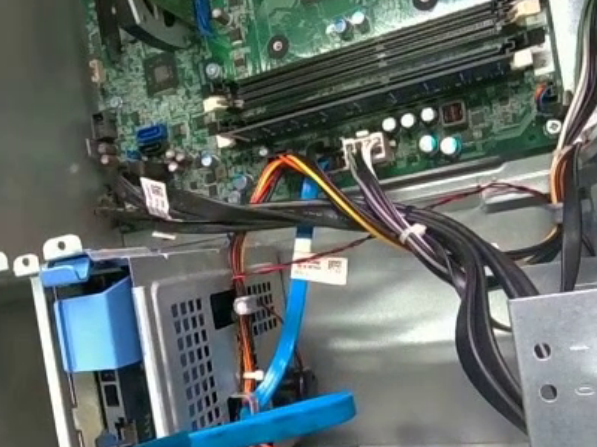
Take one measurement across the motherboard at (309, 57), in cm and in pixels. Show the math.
Actual size ≈ 25.5 cm
Opposite edges: (91, 57), (554, 57)
Apparent size = 554 - 91 = 463 px
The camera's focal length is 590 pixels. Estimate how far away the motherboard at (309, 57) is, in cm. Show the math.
Distance = focal length * actual size / apparent size = 590 * 25.5 / 463 = 32.5 cm
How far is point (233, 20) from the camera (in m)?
0.325
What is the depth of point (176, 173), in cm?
34.3
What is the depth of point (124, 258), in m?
0.212
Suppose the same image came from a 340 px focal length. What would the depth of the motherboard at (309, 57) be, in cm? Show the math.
Distance = focal length * actual size / apparent size = 340 * 25.5 / 463 = 18.7 cm
